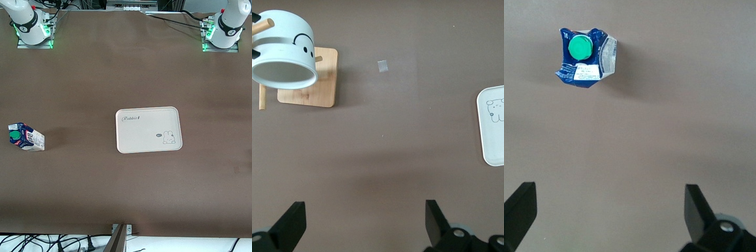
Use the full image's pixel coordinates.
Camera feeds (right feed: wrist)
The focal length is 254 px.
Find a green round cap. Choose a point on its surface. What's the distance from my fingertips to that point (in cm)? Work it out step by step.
Where the fingertips would meet: pixel (613, 190), depth ≈ 16.4 cm
Green round cap: pixel (579, 46), depth ≈ 33.7 cm
Forward = object depth - fingertip depth = 33.7 - 16.4 = 17.3 cm
Right of the fingertips ≈ -5.6 cm
Down from the fingertips ≈ -12.9 cm
Total distance = sqrt(forward^2 + right^2 + down^2) = sqrt(17.3^2 + (-5.6)^2 + (-12.9)^2) = 22.3 cm
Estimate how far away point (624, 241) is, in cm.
61.3
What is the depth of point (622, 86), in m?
0.545
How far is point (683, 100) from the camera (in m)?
0.545
